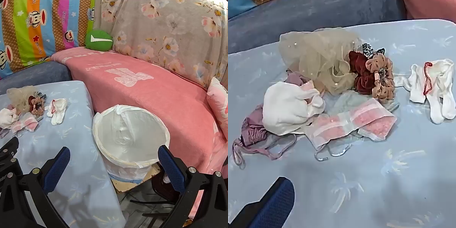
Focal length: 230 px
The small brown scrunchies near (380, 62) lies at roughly 34.2 centimeters from the camera.
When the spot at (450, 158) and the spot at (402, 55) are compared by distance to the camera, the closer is the spot at (450, 158).
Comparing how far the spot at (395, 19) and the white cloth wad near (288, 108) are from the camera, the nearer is the white cloth wad near (288, 108).
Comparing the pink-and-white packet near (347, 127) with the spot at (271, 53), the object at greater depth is the spot at (271, 53).
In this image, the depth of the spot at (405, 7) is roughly 77.3 centimeters.
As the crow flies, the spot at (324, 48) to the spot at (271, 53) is 27.0 centimeters.
